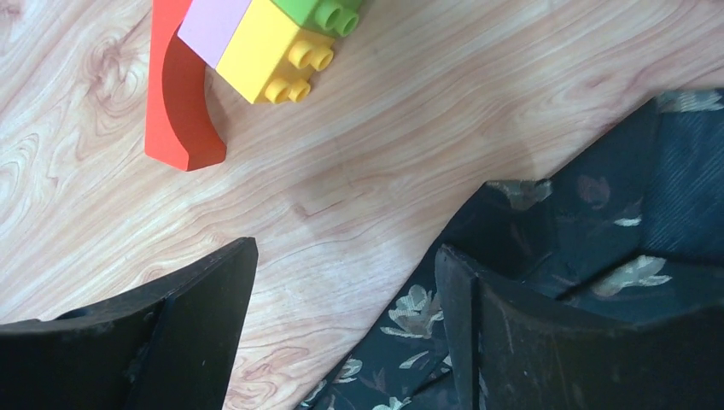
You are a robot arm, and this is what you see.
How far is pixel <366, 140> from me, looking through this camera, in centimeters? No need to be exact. 15
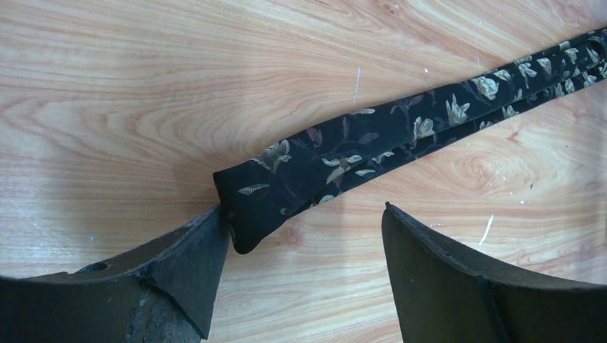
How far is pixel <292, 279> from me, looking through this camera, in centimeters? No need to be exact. 18
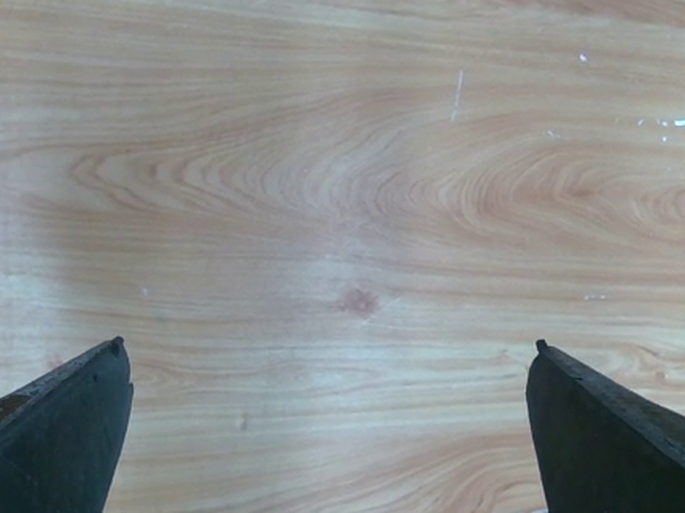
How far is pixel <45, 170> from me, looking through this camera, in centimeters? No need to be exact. 27
